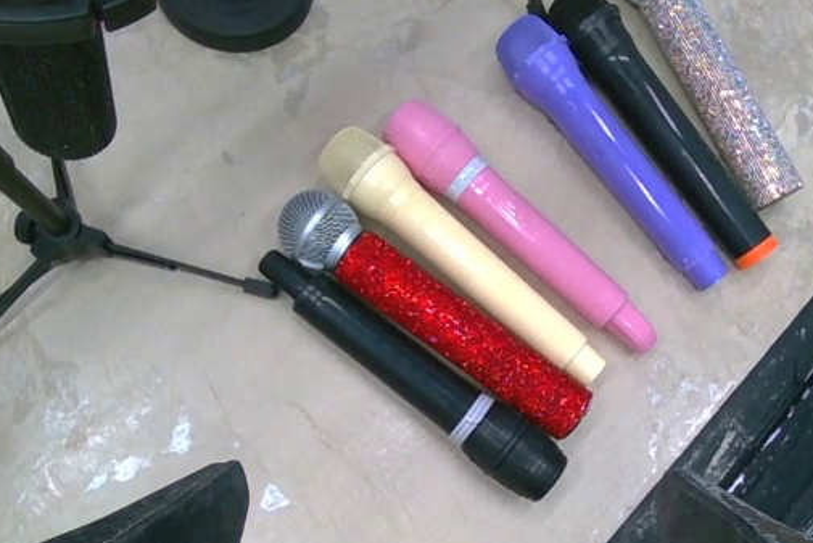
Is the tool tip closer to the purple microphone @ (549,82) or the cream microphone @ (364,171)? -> cream microphone
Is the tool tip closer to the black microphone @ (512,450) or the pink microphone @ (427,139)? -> black microphone
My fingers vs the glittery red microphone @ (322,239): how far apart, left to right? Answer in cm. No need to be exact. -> left by 9
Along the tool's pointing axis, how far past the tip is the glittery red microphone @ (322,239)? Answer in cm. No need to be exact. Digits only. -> 26
